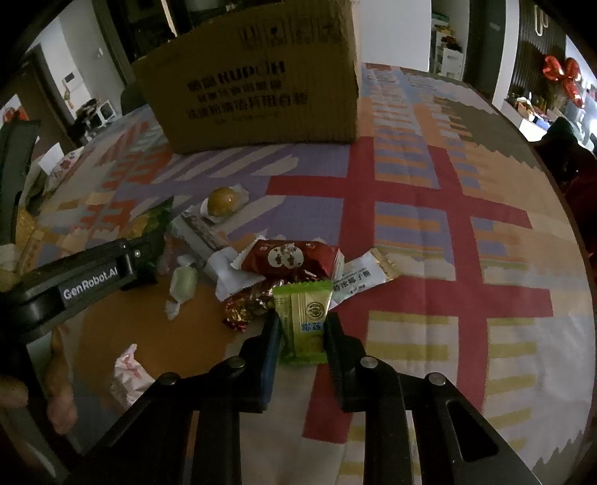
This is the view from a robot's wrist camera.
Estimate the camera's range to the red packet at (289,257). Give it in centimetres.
13.0 centimetres
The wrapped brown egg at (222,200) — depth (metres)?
0.178 metres
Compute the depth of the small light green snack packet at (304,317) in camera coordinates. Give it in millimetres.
114 millimetres
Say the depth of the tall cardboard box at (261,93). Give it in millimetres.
170 millimetres
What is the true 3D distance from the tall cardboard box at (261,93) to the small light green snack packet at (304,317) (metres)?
0.193 metres
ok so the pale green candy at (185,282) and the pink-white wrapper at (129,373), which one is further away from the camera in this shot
the pale green candy
